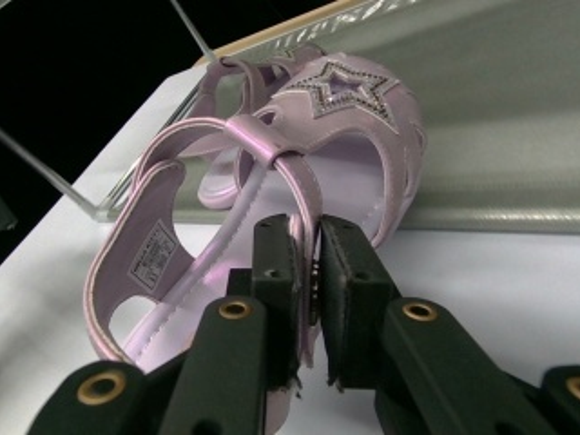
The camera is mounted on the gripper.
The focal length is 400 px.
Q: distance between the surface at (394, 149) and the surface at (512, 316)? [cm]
Approx. 7.6 cm

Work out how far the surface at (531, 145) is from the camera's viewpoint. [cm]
Approx. 19.0 cm

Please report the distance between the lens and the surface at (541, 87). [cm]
Approx. 20.9 cm

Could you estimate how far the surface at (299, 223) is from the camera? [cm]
Approx. 9.9 cm

